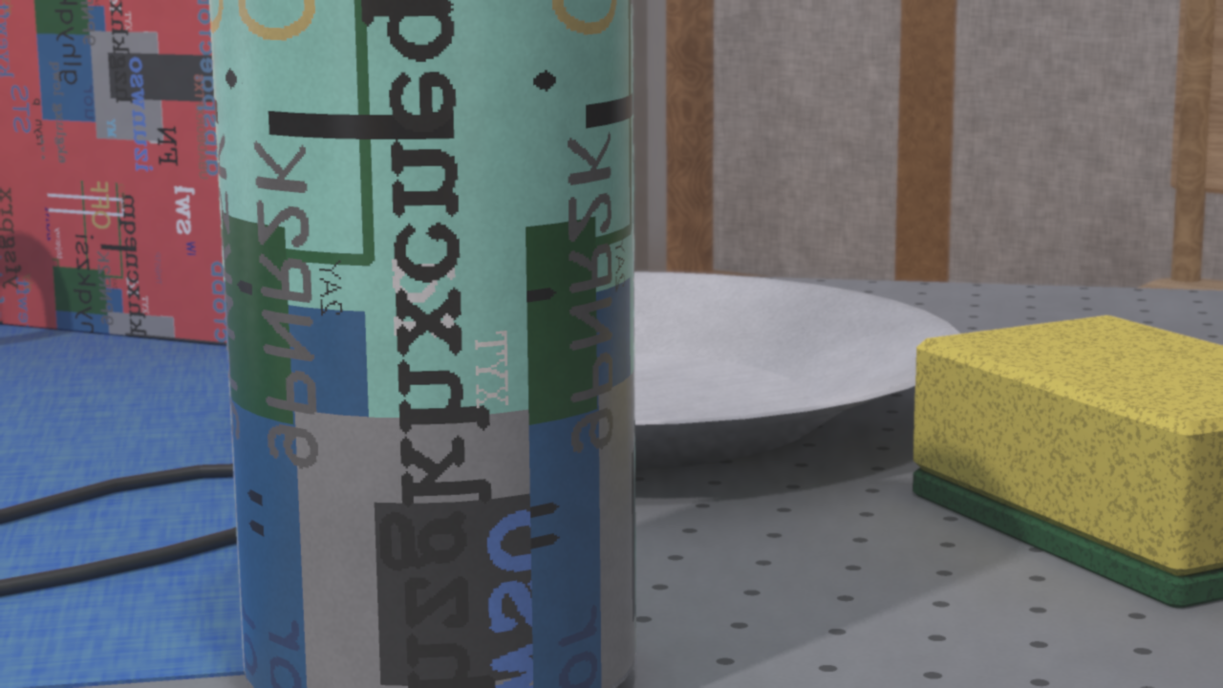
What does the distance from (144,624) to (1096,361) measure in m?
0.198

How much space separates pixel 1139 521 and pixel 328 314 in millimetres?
168

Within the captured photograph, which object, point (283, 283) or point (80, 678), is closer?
point (283, 283)

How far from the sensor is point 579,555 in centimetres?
30.9

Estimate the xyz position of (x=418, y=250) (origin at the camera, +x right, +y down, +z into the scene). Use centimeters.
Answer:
(-2.8, -1.4, 28.8)

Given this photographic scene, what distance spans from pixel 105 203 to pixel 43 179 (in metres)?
0.024

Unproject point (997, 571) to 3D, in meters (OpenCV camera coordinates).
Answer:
(0.076, 0.045, 0.391)

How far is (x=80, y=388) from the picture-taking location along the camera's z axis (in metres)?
0.542

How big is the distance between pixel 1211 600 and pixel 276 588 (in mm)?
177

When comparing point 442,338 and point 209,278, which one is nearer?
point 442,338

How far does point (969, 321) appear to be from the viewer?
2.044 feet

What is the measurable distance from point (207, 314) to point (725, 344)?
6.17 inches

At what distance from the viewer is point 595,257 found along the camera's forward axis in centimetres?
30.2

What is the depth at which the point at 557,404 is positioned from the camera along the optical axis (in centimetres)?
30.1

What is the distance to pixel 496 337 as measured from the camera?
11.53 inches

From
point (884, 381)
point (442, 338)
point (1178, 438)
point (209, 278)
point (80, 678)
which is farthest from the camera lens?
point (209, 278)

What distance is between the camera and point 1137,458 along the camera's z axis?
1.224 feet

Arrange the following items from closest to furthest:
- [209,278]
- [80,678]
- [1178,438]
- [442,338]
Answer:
1. [442,338]
2. [80,678]
3. [1178,438]
4. [209,278]

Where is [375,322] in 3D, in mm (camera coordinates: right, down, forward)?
(-35, -3, 290)

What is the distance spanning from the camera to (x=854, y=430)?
0.496 meters

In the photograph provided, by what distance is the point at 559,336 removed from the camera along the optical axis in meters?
0.299

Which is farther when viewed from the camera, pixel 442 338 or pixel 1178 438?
pixel 1178 438

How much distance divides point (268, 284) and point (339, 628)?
54 mm
